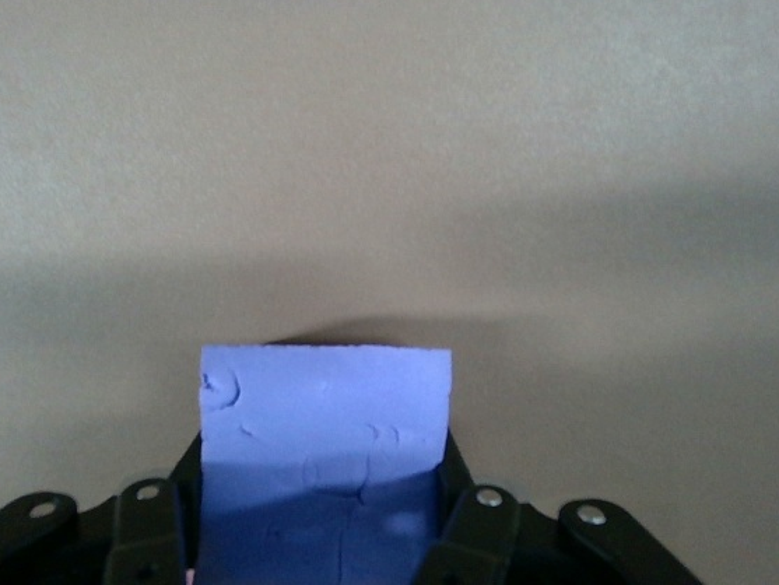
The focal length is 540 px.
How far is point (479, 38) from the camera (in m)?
0.169
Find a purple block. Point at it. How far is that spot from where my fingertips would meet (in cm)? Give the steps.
Where the fingertips would meet: at (328, 460), depth ≈ 16.4 cm
Purple block: at (325, 437), depth ≈ 12.5 cm
Ahead = object depth - fingertip depth = 12.5 - 16.4 = -3.9 cm
Right of the fingertips ≈ 0.2 cm
Down from the fingertips ≈ -2.0 cm
Distance = √(ahead² + right² + down²) = √((-3.9)² + 0.2² + (-2.0)²) = 4.4 cm
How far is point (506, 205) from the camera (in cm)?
17.4
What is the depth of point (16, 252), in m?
0.180
